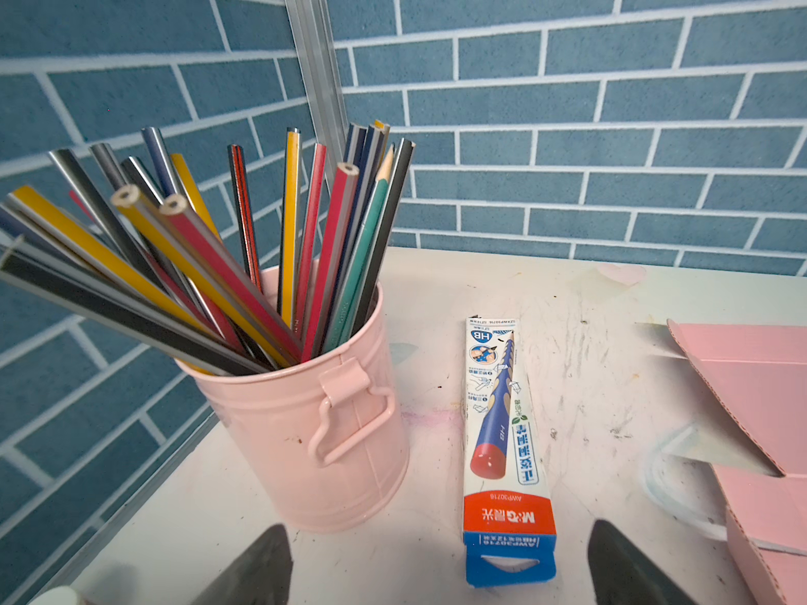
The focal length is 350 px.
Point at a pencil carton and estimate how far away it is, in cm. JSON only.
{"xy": [509, 523], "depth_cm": 18.1}
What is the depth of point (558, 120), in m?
0.388
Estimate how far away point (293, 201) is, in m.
0.175
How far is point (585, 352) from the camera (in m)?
0.301
